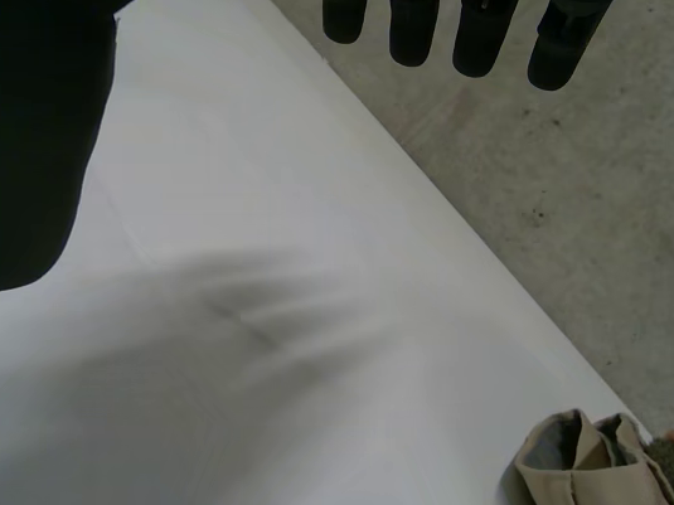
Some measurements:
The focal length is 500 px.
Q: I want to know how far pixel (486, 238) is from the camera. [millimeters] Leave out the unit.
A: 679
Q: Is the camera more than 430mm away from the tan folded garment at pixel (601, 484)?
A: no
Q: What is the depth value of pixel (607, 312) (millimeters)? Leave out the unit.
A: 610
Q: Do you think pixel (284, 30) or pixel (325, 246) is closer to the camera?
A: pixel (325, 246)
